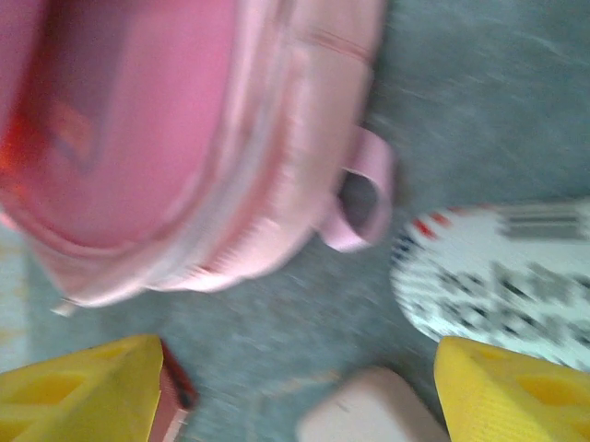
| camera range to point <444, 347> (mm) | 88 |
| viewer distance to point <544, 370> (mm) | 72 |
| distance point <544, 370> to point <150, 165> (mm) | 240 |
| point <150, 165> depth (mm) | 246 |
